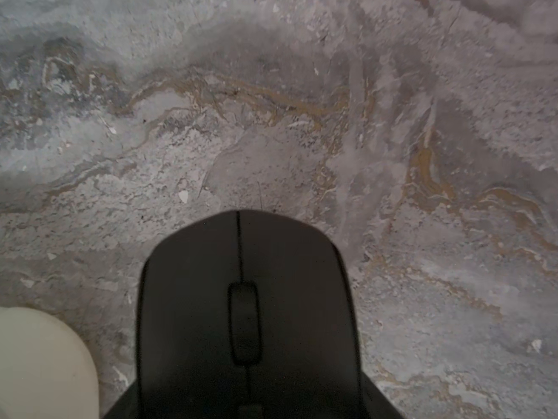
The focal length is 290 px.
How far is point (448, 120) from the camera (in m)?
0.14
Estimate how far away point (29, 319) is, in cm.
13.4
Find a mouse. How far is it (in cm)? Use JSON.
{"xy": [250, 373], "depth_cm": 6.3}
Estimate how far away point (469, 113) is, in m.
0.14
